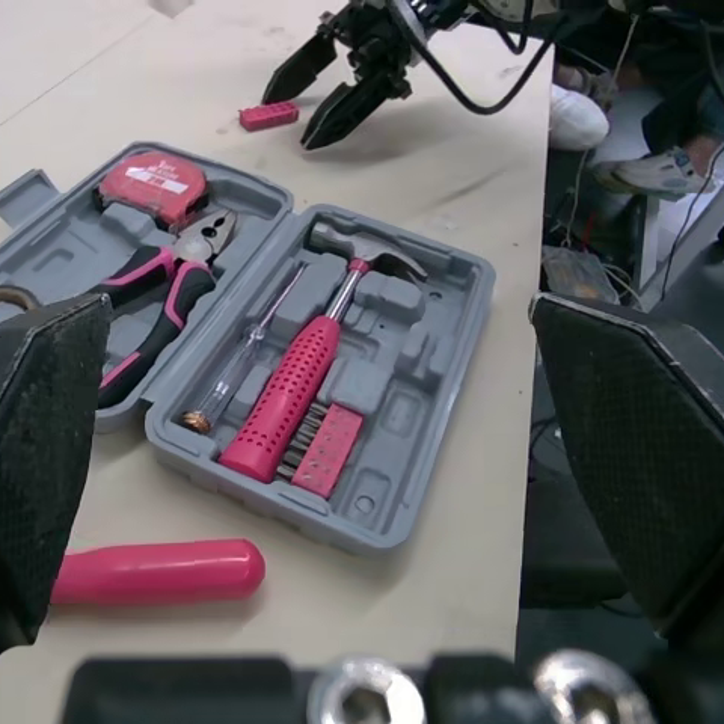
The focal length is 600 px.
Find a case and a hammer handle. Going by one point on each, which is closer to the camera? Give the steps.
Case: pixel (409, 335), depth ≈ 30.9 cm
Hammer handle: pixel (255, 451), depth ≈ 24.6 cm
Comparison: 24.6 < 30.9
Closer: hammer handle
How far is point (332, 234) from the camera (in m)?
0.359
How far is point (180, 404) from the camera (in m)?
0.261
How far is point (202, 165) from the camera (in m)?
0.390
